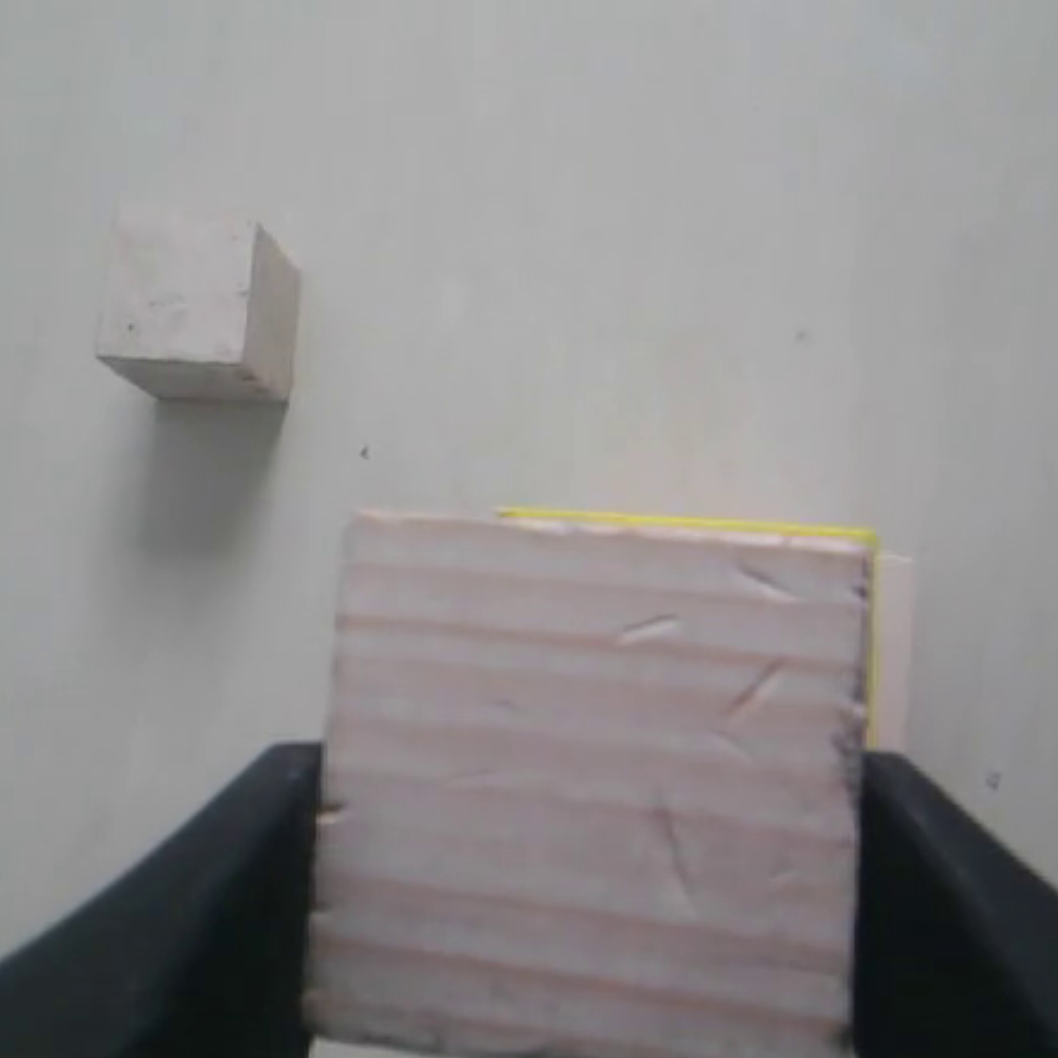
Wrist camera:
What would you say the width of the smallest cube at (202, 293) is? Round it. The estimated width of the smallest cube at (202, 293) is 5 centimetres.
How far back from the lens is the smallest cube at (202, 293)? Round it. Seen from the camera, the smallest cube at (202, 293) lies at a depth of 30 centimetres.
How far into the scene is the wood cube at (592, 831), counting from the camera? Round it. The distance from the camera to the wood cube at (592, 831) is 10 centimetres.
